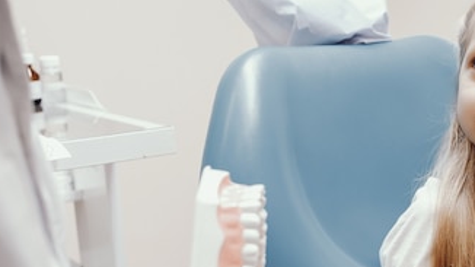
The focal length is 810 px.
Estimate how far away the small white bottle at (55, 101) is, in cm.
165.1
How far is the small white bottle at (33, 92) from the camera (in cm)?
145.9
